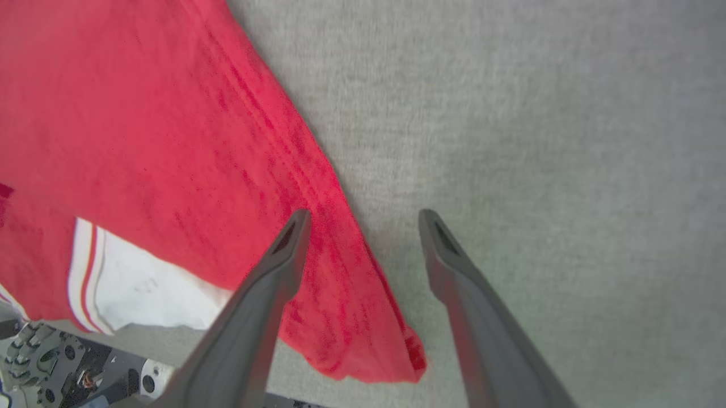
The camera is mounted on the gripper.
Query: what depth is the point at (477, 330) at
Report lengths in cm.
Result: 6.5 cm.
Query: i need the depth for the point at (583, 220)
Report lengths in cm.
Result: 10.6 cm.
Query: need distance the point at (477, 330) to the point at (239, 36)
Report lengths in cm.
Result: 14.1 cm.
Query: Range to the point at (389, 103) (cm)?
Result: 11.4 cm.
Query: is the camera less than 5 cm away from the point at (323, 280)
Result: No.
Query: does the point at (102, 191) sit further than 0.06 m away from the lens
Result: Yes.
